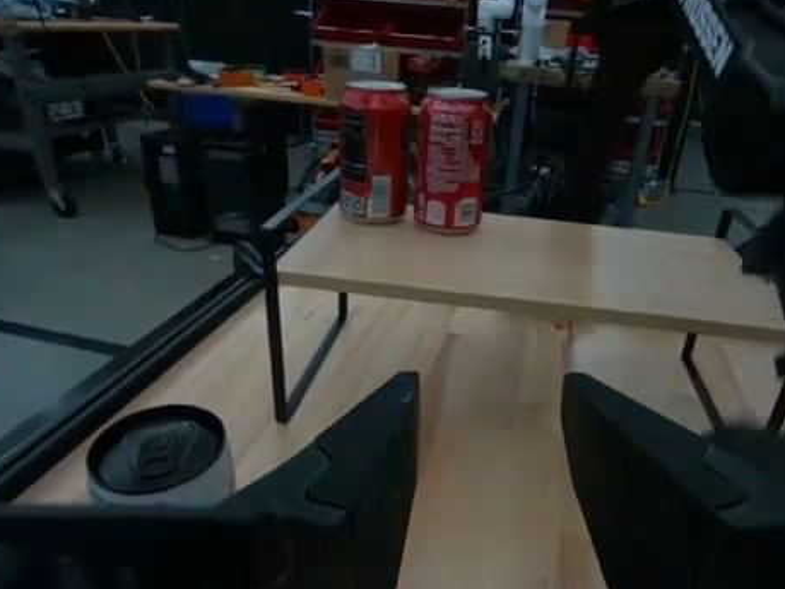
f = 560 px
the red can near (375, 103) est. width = 2.3 inches
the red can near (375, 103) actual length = 4.9 inches
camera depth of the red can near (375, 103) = 19.0 inches
